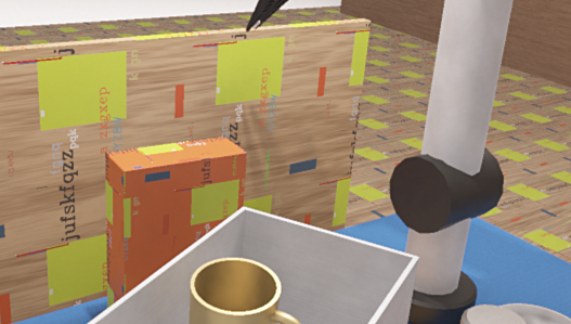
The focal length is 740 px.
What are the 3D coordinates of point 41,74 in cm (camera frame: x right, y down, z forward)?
(-34.7, -12.5, 103.6)

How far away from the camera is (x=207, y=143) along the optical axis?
34.77 inches

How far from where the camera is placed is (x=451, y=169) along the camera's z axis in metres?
0.87

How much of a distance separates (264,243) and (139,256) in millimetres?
148

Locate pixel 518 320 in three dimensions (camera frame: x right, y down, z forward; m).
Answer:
(0.231, 0.157, 0.738)

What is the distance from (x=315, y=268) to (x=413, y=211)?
0.17 m

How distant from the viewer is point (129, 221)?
813 millimetres

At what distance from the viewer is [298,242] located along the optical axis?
0.79 m

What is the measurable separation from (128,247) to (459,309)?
418 millimetres

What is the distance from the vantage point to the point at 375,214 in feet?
8.72

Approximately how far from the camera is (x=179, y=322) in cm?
72.7

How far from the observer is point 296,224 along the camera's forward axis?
787 mm

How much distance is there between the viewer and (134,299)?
2.095 feet

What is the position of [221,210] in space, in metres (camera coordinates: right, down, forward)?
(-0.077, 0.058, 0.878)

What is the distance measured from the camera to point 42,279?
1152 millimetres
